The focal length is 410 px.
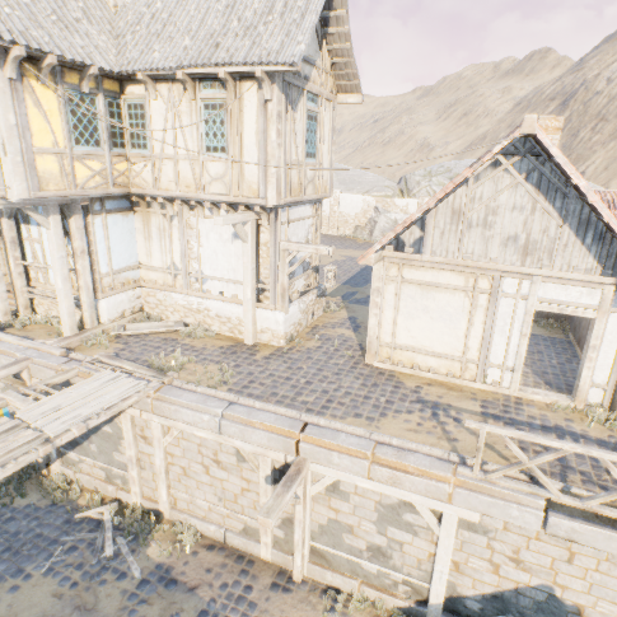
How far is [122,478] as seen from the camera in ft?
35.0

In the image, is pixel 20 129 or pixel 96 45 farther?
pixel 96 45

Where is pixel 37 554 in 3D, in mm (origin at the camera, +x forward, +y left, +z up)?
(9457, 5822, -5294)

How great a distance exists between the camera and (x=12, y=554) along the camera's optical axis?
9470mm

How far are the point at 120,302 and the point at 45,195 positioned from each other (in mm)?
3877

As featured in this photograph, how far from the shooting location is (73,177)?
1017cm

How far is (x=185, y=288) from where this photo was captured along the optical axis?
505 inches

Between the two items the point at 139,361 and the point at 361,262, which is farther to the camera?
the point at 139,361

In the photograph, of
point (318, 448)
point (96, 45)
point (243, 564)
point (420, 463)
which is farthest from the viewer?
point (96, 45)

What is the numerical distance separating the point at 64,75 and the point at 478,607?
46.1 feet

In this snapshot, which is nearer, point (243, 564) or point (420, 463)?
point (420, 463)

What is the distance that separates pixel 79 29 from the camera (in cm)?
993

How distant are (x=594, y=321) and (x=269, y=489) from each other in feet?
25.3

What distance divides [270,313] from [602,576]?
8.85 metres

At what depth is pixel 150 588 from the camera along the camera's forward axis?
8.70 meters

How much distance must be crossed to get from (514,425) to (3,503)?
39.9ft

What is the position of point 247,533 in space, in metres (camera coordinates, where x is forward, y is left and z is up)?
(9.40, 1.33, -5.01)

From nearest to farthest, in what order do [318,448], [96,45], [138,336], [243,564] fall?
[318,448] < [243,564] < [96,45] < [138,336]

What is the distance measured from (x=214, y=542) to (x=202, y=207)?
8447 millimetres

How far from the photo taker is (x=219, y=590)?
28.3ft

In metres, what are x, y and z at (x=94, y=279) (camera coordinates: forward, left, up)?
(12.03, 6.04, 0.86)

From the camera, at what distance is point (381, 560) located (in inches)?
317

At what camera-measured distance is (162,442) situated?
947 cm
